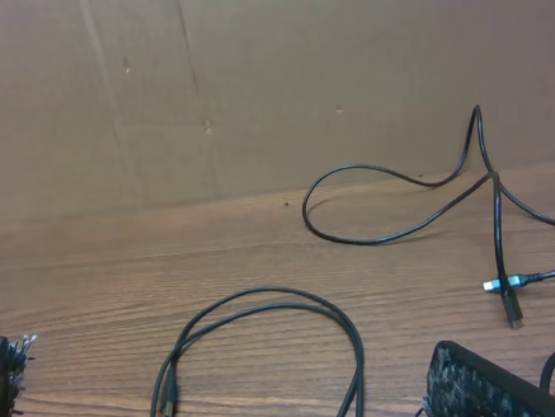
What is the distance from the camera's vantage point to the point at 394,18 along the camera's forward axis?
0.532 meters

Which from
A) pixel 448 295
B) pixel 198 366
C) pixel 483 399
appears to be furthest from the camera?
pixel 448 295

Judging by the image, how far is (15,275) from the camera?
0.535 metres

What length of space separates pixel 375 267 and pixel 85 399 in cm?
29.8

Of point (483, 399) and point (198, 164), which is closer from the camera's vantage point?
point (483, 399)

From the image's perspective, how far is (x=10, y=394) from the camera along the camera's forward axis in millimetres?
82

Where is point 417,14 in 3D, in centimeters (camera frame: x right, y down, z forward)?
(17.0, -23.9, 52.9)

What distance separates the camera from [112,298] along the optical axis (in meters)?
0.451

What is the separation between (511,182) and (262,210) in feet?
1.056

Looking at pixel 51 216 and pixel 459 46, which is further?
pixel 51 216

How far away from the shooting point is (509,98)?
1.855 ft

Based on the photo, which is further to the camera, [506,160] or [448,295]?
[506,160]

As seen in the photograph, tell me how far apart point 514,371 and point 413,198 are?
281 mm

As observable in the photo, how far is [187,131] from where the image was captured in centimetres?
61.7

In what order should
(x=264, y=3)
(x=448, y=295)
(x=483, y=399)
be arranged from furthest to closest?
(x=264, y=3), (x=448, y=295), (x=483, y=399)

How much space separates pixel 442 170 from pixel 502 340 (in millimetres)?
328

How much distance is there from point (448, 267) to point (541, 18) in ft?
1.094

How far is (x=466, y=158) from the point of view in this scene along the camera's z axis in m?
0.604

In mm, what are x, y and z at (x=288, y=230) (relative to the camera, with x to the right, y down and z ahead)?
(13, 28, 531)

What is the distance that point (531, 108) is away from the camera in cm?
56.9

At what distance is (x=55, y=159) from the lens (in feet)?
2.145

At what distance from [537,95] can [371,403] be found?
1.534 ft

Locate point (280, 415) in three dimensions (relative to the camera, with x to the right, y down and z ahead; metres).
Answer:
(0.001, 0.146, 0.293)
